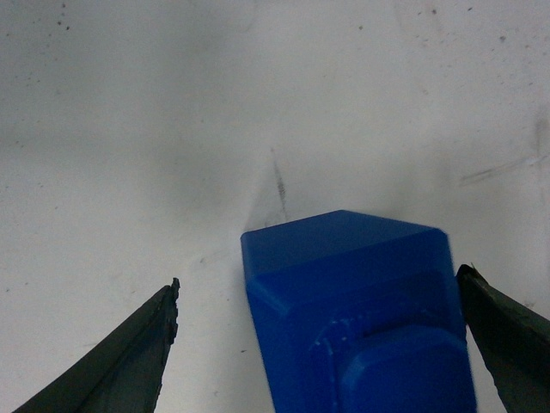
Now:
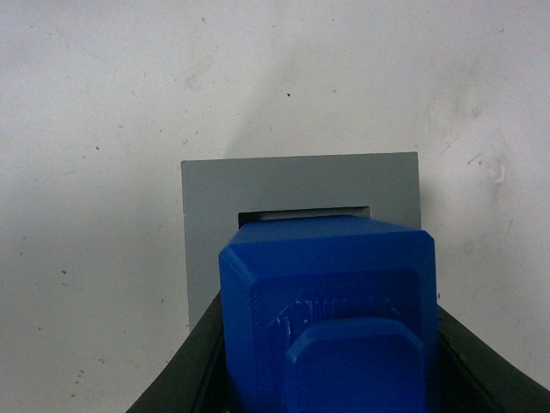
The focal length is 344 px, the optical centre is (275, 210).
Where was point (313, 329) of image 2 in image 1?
on the gripper
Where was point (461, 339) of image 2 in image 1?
on the gripper
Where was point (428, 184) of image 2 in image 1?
out of view
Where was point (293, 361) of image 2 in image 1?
on the gripper
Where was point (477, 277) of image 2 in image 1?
out of view
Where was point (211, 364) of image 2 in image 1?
on the gripper
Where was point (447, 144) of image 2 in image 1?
out of view
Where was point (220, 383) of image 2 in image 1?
on the gripper
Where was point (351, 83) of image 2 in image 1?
out of view
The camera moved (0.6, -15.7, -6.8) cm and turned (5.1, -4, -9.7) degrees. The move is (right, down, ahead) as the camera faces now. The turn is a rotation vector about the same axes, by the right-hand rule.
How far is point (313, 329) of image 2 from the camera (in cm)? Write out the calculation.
Match in image 1: it moves with the camera, so can't triangulate
Estimated depth ~ 6.0 cm
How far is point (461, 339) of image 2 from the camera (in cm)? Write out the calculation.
Match in image 1: it moves with the camera, so can't triangulate
Estimated depth ~ 7.3 cm
